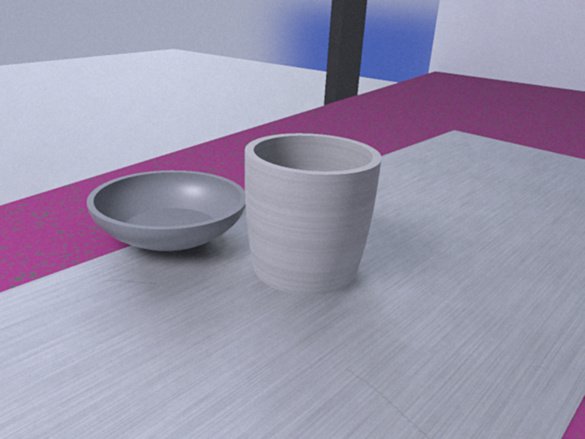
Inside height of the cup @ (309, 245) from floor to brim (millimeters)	56
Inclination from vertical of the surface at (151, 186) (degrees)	30
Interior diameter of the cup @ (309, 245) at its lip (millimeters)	57
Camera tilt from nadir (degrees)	66
